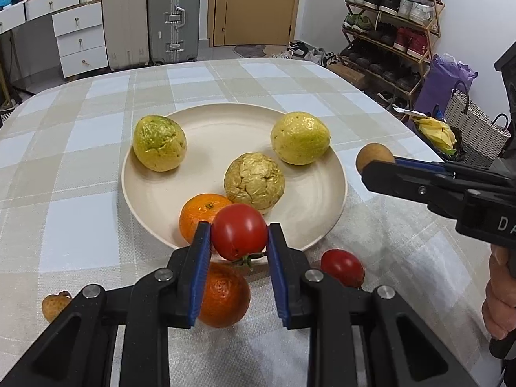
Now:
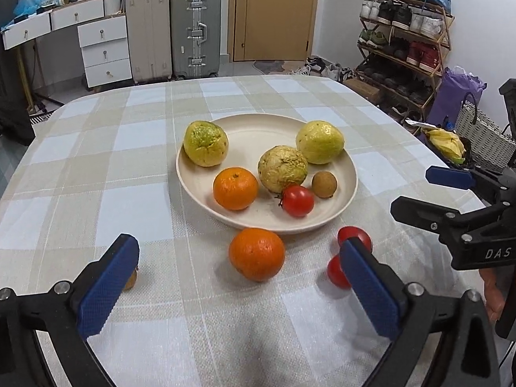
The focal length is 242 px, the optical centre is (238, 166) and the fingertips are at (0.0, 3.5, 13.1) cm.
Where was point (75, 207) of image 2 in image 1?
[22, 222]
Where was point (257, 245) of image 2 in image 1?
[211, 293]
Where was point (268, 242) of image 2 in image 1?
[225, 287]
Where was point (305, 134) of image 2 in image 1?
[282, 129]
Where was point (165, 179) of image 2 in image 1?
[115, 187]
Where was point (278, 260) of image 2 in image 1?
[239, 308]
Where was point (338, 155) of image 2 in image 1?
[323, 154]
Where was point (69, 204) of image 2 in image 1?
[17, 219]
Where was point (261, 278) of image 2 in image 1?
[219, 325]
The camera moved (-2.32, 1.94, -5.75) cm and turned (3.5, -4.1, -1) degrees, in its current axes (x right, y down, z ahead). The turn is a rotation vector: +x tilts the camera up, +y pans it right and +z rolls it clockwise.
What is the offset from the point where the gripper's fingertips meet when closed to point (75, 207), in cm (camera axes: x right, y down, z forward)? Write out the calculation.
Same point in image 1: (22, 222)
Lens distortion: too large to triangulate
Estimated depth ≈ 25.4 cm
Right of the camera ≈ -20.9 cm
Down from the camera ≈ 5.2 cm
From the fingertips = (right, down, depth) − fingertips = (-20.9, 5.2, 25.4) − (0.0, 3.5, 13.1) = (-20.9, 1.7, 12.3) cm
Is that point where the fingertips would close? no
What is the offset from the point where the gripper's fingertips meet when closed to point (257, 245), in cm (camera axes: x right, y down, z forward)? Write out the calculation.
Same point in image 1: (211, 293)
Lens distortion: too large to triangulate
Estimated depth ≈ 18.5 cm
Right of the camera ≈ 1.5 cm
Down from the camera ≈ 6.3 cm
From the fingertips = (right, down, depth) − fingertips = (1.5, 6.3, 18.5) − (0.0, 3.5, 13.1) = (1.5, 2.8, 5.4) cm
Is that point where the fingertips would close? no
